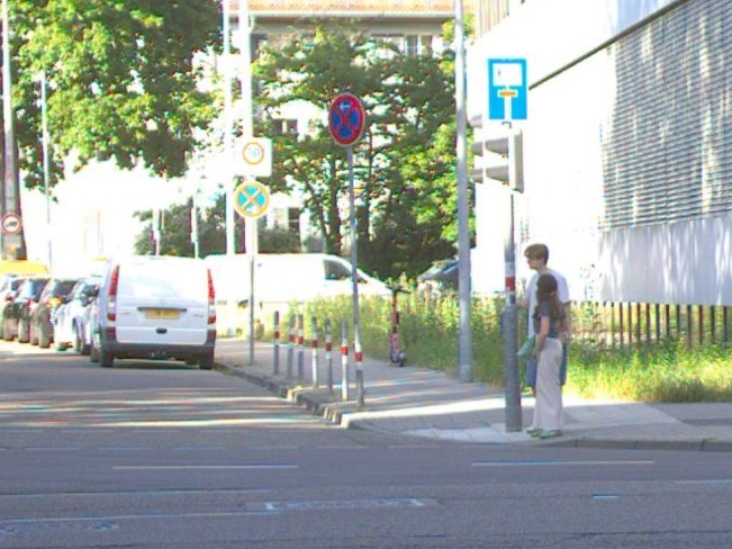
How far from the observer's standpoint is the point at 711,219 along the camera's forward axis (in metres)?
54.7

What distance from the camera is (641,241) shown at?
2511 inches

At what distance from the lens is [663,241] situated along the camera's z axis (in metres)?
60.5

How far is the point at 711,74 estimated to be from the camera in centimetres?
5542

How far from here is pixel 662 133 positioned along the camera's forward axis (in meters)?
61.6

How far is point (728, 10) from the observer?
5336 centimetres
